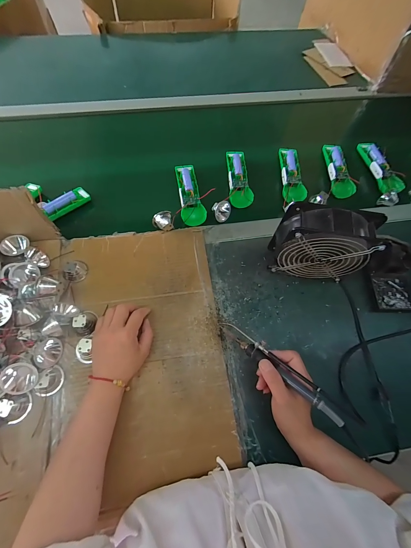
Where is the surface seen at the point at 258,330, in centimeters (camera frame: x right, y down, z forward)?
(9.2, 9.8, 43.1)

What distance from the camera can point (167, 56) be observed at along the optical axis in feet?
2.387

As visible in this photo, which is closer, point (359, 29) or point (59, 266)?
point (59, 266)

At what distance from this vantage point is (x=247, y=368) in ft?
1.318

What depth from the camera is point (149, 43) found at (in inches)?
29.09

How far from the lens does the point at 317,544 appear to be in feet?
0.658

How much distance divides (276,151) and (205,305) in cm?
40.0

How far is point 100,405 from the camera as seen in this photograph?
326 millimetres

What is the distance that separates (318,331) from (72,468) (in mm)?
391

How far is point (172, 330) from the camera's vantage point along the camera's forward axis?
42.3 cm

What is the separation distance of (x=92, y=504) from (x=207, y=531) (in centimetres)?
14.1

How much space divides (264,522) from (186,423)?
6.28 inches

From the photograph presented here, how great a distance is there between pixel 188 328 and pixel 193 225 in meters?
0.208

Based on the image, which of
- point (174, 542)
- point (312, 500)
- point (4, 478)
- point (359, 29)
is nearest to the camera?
point (174, 542)

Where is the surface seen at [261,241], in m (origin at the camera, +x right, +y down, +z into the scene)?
(0.109, -0.064, 0.488)

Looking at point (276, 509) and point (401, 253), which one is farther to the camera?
point (401, 253)

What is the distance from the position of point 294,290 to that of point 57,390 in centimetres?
41.6

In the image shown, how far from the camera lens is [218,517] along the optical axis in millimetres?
227

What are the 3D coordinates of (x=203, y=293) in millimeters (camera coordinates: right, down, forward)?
(-4, 35, 448)

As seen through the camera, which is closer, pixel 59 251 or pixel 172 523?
pixel 172 523

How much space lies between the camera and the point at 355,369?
39.6 centimetres

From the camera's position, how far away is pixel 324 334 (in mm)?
422

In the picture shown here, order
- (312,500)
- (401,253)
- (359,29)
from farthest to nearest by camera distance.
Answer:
1. (359,29)
2. (401,253)
3. (312,500)
